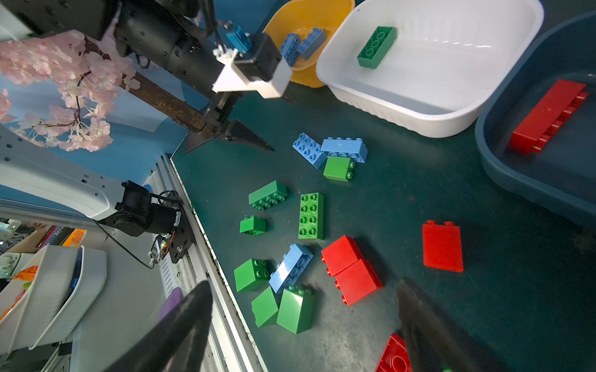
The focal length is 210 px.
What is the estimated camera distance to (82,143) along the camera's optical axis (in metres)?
0.493

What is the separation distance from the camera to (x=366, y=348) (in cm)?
23.2

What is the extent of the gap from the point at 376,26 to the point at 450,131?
0.233 meters

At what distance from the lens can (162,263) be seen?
49.8 cm

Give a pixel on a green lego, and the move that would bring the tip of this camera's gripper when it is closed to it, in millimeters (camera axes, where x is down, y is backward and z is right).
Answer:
(376, 46), offset (-245, -257, 131)

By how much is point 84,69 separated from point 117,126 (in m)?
0.249

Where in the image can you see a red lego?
(548, 115)

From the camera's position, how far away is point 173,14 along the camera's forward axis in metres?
0.215

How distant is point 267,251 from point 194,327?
0.912 ft

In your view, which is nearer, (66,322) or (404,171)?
(404,171)

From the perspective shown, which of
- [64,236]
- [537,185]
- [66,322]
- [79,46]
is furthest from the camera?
[64,236]

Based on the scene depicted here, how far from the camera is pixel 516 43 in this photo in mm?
242

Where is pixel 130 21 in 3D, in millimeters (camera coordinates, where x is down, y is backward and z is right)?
(-144, -215, -175)

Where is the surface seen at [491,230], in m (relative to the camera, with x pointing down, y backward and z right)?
(0.057, -0.213, 0.196)

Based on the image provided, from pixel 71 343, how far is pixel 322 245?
81.5 centimetres

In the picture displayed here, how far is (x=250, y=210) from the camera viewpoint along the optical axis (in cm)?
40.7

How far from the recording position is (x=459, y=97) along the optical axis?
274mm

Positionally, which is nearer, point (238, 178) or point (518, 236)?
point (518, 236)

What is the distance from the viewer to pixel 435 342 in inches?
2.69
